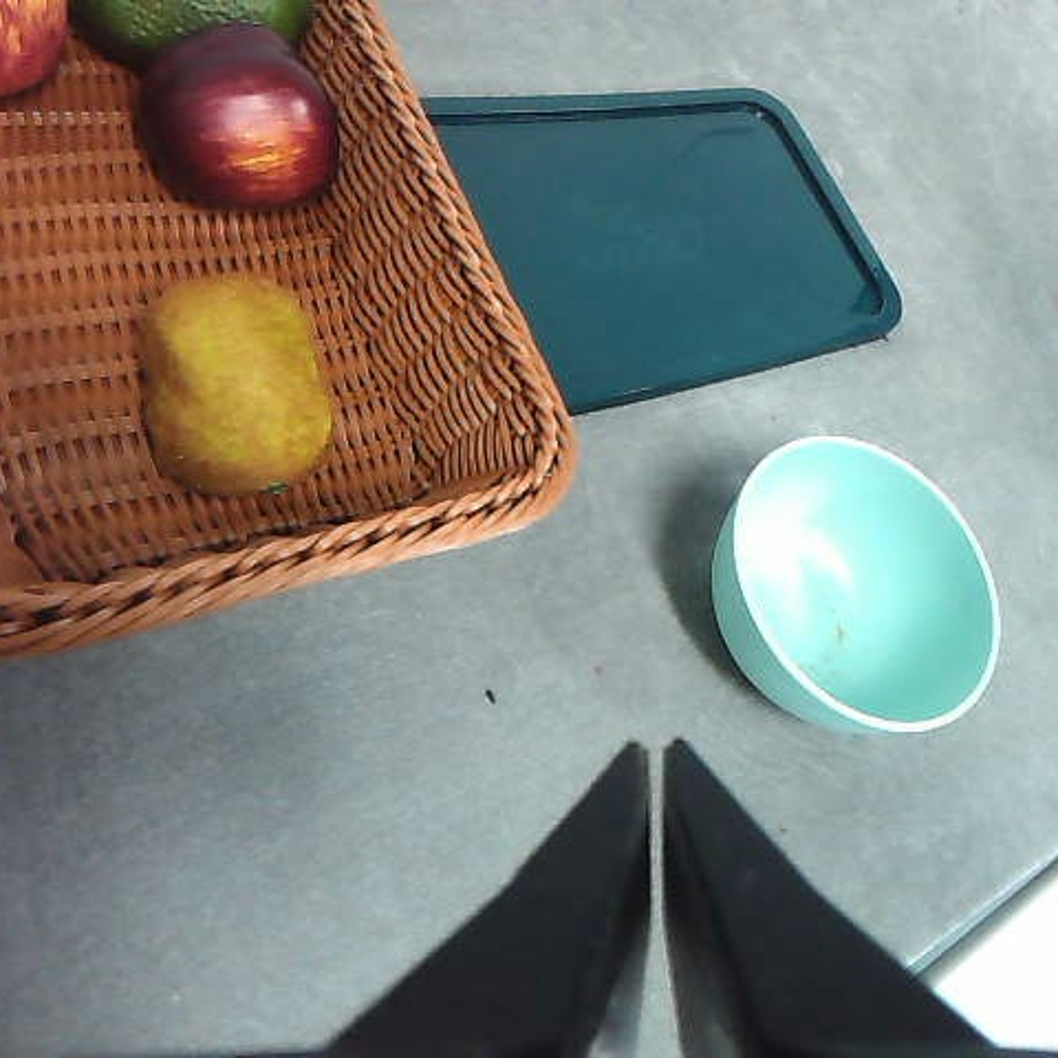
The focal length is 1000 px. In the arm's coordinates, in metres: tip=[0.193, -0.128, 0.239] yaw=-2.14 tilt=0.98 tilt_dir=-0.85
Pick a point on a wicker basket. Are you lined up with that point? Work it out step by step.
Wicker basket: at (69, 554)
Going straight down, the gripper lands at: (374, 1003)
Offset right in the picture ≈ -0.111 m
Offset up in the picture ≈ 0.116 m
Picture right, in the arm's axes = (cos(yaw), sin(yaw)) = (cos(-2.14), sin(-2.14)) = (-0.539, -0.842)
Picture up, in the arm's axes = (-sin(yaw), cos(yaw)) = (0.842, -0.539)
Move = offset right × picture right + offset up × picture up = -0.111 × (-0.539, -0.842) + 0.116 × (0.842, -0.539) = (0.158, 0.031) m
Goal = tip + move = (0.193, -0.128) + (0.158, 0.031) = (0.351, -0.097) m
Length of the move = √(0.158² + 0.031²) = 0.161 m
Lined up (within 0.02 m)? 0.161 ≥ 0.02, so no
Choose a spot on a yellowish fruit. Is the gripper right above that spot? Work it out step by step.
Yellowish fruit: at (236, 386)
Going straight down, the gripper lands at: (374, 1003)
Offset right in the picture ≈ -0.074 m
Offset up in the picture ≈ 0.152 m
Picture right, in the arm's axes = (cos(yaw), sin(yaw)) = (cos(-2.14), sin(-2.14)) = (-0.539, -0.842)
Picture up, in the arm's axes = (-sin(yaw), cos(yaw)) = (0.842, -0.539)
Move = offset right × picture right + offset up × picture up = -0.074 × (-0.539, -0.842) + 0.152 × (0.842, -0.539) = (0.168, -0.020) m
Goal = tip + move = (0.193, -0.128) + (0.168, -0.020) = (0.361, -0.148) m
Length of the move = √(0.168² + (-0.020)²) = 0.169 m
Lined up (within 0.02 m)? 0.169 ≥ 0.02, so no
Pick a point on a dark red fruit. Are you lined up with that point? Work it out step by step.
Dark red fruit: at (241, 113)
Going straight down, the gripper lands at: (374, 1003)
Offset right in the picture ≈ -0.095 m
Offset up in the picture ≈ 0.255 m
Picture right, in the arm's axes = (cos(yaw), sin(yaw)) = (cos(-2.14), sin(-2.14)) = (-0.539, -0.842)
Picture up, in the arm's axes = (-sin(yaw), cos(yaw)) = (0.842, -0.539)
Move = offset right × picture right + offset up × picture up = -0.095 × (-0.539, -0.842) + 0.255 × (0.842, -0.539) = (0.266, -0.057) m
Goal = tip + move = (0.193, -0.128) + (0.266, -0.057) = (0.459, -0.185) m
Length of the move = √(0.266² + (-0.057)²) = 0.272 m
Lined up (within 0.02 m)? 0.272 ≥ 0.02, so no
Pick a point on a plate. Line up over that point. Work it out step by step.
Plate: at (653, 232)
Going straight down, the gripper lands at: (374, 1003)
Offset right in the picture ≈ 0.079 m
Offset up in the picture ≈ 0.339 m
Picture right, in the arm's axes = (cos(yaw), sin(yaw)) = (cos(-2.14), sin(-2.14)) = (-0.539, -0.842)
Picture up, in the arm's axes = (-sin(yaw), cos(yaw)) = (0.842, -0.539)
Move = offset right × picture right + offset up × picture up = 0.079 × (-0.539, -0.842) + 0.339 × (0.842, -0.539) = (0.243, -0.249) m
Goal = tip + move = (0.193, -0.128) + (0.243, -0.249) = (0.436, -0.377) m
Length of the move = √(0.243² + (-0.249)²) = 0.348 m
Lined up already (within 0.02 m)? 0.348 ≥ 0.02, so no
